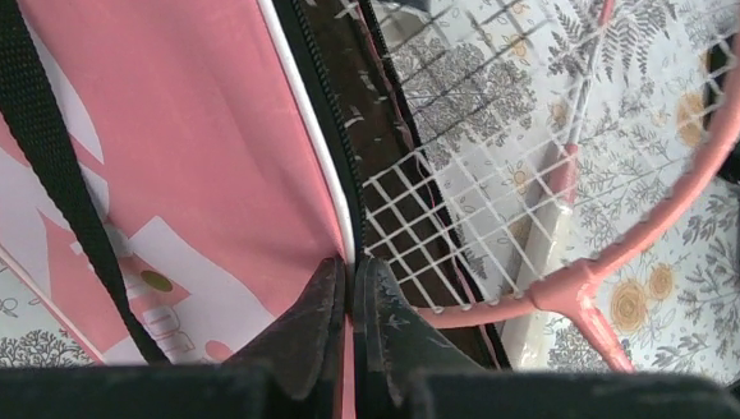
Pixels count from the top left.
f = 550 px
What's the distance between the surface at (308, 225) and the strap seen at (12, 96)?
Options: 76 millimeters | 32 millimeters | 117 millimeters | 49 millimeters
117 millimeters
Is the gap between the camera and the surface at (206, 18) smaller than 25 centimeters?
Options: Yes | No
Yes
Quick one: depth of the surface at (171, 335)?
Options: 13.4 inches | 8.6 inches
8.6 inches
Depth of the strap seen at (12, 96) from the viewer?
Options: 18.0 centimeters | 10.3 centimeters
18.0 centimeters
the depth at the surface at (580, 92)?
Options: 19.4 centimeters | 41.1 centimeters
41.1 centimeters
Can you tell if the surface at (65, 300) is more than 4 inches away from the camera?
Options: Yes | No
Yes
